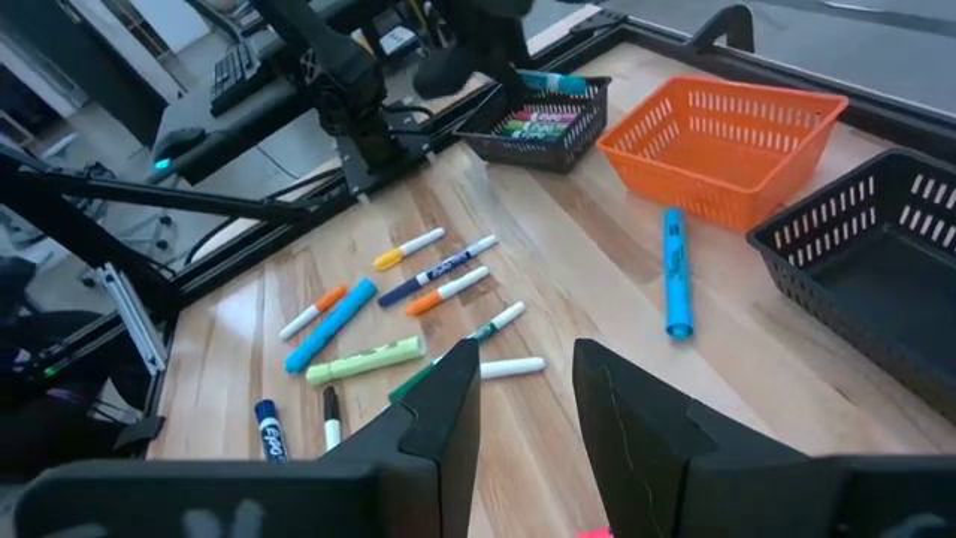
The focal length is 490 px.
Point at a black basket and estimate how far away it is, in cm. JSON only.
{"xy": [553, 156], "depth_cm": 49.5}
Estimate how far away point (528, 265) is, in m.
0.448
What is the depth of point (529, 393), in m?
0.359
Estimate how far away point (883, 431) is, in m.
0.255
